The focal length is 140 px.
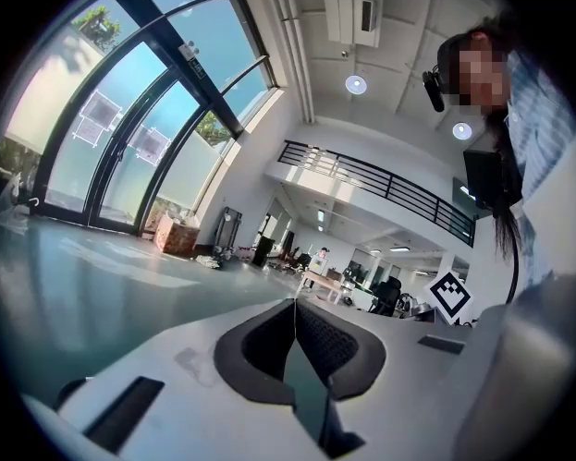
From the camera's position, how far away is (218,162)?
2597 mm

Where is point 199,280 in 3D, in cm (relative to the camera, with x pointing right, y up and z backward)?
(-119.2, -66.8, -164.9)

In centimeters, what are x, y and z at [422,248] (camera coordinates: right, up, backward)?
(447.2, -62.4, -354.6)

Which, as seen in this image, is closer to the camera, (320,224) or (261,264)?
(261,264)

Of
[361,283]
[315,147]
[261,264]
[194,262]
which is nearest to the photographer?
[194,262]

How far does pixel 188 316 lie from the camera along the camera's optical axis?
974 mm

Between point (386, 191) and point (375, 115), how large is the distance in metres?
2.556

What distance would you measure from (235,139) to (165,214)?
6.855ft

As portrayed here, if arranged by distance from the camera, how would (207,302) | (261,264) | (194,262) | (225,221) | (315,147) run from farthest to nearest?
(261,264)
(315,147)
(225,221)
(194,262)
(207,302)

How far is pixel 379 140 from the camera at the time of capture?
3207 millimetres

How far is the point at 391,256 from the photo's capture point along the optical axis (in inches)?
214.85

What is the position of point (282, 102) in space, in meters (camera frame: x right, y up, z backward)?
(-0.173, 3.376, -2.902)

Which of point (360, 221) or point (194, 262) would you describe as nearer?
point (194, 262)

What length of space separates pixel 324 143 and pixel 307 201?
7.081 ft

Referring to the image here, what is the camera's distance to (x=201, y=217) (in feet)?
8.225

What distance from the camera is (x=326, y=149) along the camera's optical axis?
3566 mm

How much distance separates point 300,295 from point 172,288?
8.029ft

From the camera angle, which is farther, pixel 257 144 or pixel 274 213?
pixel 274 213

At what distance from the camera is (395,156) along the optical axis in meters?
3.036

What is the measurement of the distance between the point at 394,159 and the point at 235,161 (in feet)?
13.375

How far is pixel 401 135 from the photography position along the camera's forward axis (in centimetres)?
283.8

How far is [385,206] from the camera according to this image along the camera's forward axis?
2772 millimetres

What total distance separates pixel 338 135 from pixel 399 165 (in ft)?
6.464
